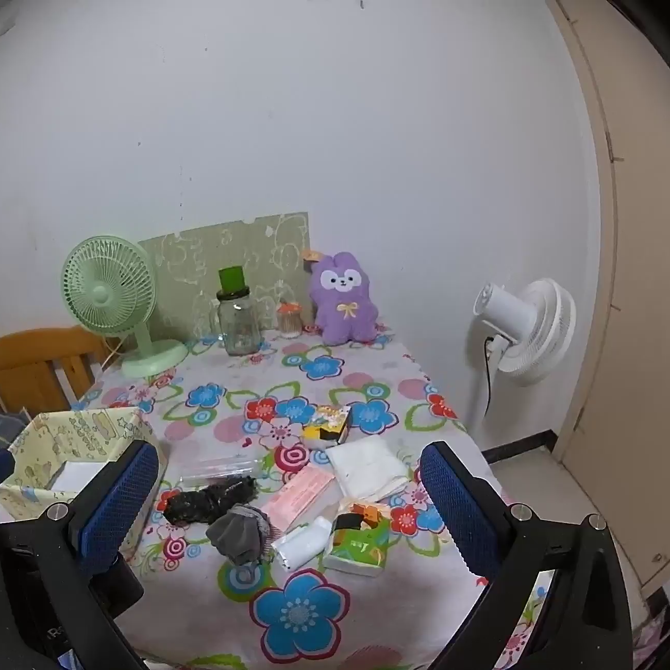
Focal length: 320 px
If the purple plush were moved to exactly where the pink packet seen at column 300, row 491 is, would it look smaller in the photo?
no

If the camera may only move in a straight line, which of the purple plush or the pink packet seen at column 300, row 491 is the shorter trip to bump?
the pink packet

